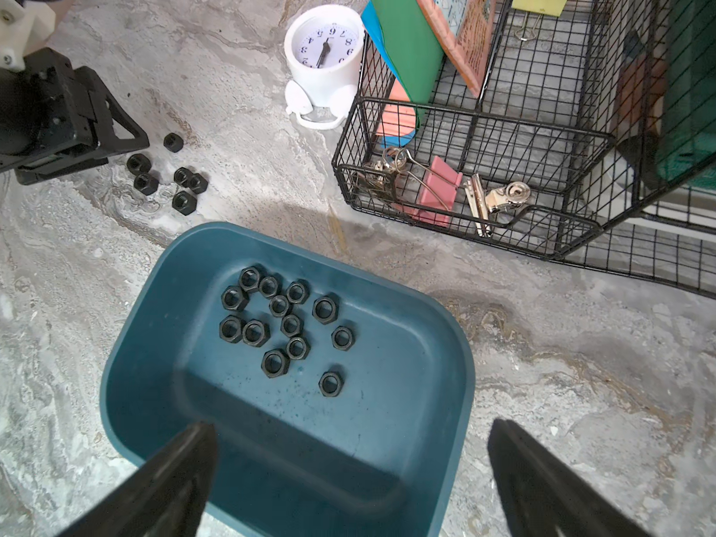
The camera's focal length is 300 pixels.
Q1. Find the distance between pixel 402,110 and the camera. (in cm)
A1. 26.6

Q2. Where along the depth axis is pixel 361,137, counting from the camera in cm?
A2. 28.3

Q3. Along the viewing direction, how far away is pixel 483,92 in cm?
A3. 30.3

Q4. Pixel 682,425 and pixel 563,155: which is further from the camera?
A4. pixel 563,155

